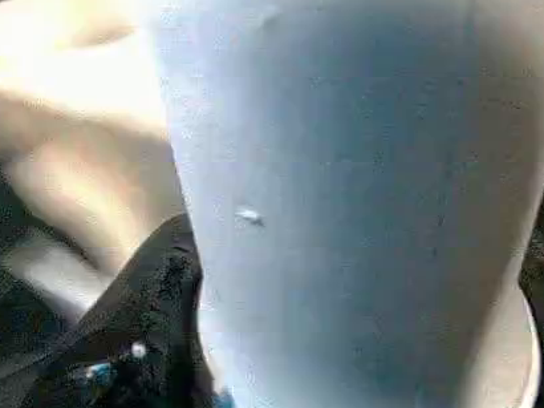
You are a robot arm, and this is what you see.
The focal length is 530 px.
(1) What's the distance between the leg at pixel <362, 177> and the surface at <373, 384> in mm?
Solution: 29 mm.
(2) What's the spatial distance between the surface at <45, 407> and the surface at <366, 234> in mm?
Solution: 41 mm.
(3) What depth does the camera see the leg at pixel <362, 177> at in mm?
Solution: 49 mm.
(4) What's the camera's distance to the surface at <373, 384> in mm?
Solution: 64 mm.
(5) Guess how far the surface at <45, 396> is from the lens. Answer in mm.
Solution: 62 mm.
(6) Looking at this photo, what's the depth of the surface at <45, 407> in mm?
Solution: 61 mm.
